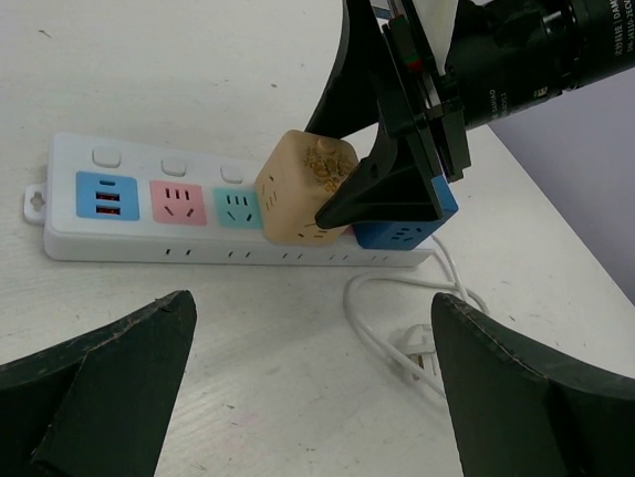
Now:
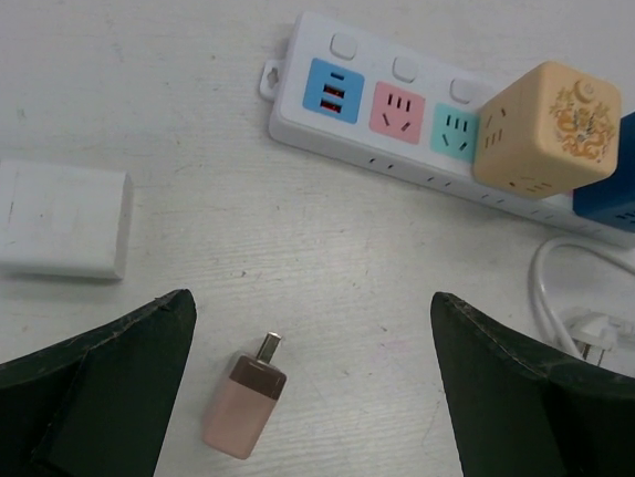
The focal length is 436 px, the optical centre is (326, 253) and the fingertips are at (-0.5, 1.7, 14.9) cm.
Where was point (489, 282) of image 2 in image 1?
[317, 330]
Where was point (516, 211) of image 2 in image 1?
[316, 262]
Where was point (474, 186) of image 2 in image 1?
[271, 249]
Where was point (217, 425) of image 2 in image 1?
out of view
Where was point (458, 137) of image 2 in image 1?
[242, 211]
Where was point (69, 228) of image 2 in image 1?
out of view
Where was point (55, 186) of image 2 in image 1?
out of view
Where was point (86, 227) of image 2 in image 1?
out of view
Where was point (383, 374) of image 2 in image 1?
[244, 454]
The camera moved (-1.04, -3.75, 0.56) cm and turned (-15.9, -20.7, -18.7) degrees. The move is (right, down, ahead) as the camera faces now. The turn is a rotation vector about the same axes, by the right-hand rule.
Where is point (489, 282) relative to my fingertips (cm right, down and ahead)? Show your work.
Match in image 1: (317, 330)
Lens distortion: small
Without the rotation = (317, 330) rotated by (15.9, 20.7, 18.7) degrees = (472, 229)
Disparity in y = 229 - 282 = -53 px
Pixels from centre = 229 - 253 = -24 px
Depth = (focal length * move down - pixels from centre * move ahead) / disparity = (436 * (-3.75) - (-24) * 0.56) / (-53) = (-1635 - (-13.44)) / (-53) = -1621.56 / (-53) = 30.6 cm
Right of the camera = (x - centre x) * depth / focal length = (489 - 326) * 30.6 / 436 = 11.4 cm
Down from the camera = (y - centre y) * depth / focal length = (282 - 253) * 30.6 / 436 = 2.0 cm
From the fingertips = (right, down, depth) - fingertips = (11.4, 2.0, 30.6) - (-0.5, 1.7, 14.9) = (11.9, 0.3, 15.7) cm
Between the fingers? no
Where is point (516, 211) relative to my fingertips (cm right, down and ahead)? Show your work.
Match in image 1: (316, 262)
Lens distortion: small
Without the rotation = (316, 262) rotated by (15.9, 20.7, 18.7) degrees = (499, 160)
Disparity in y = 160 - 211 = -51 px
Pixels from centre = 160 - 253 = -93 px
Depth = (focal length * move down - pixels from centre * move ahead) / disparity = (436 * (-3.75) - (-93) * 0.56) / (-51) = (-1635 - (-52.08)) / (-51) = -1582.92 / (-51) = 31.0 cm
Right of the camera = (x - centre x) * depth / focal length = (516 - 326) * 31.0 / 436 = 13.5 cm
Down from the camera = (y - centre y) * depth / focal length = (211 - 253) * 31.0 / 436 = -3.0 cm
From the fingertips = (right, down, depth) - fingertips = (13.5, -3.0, 31.0) - (-0.5, 1.7, 14.9) = (14.0, -4.7, 16.1) cm
Between the fingers? no
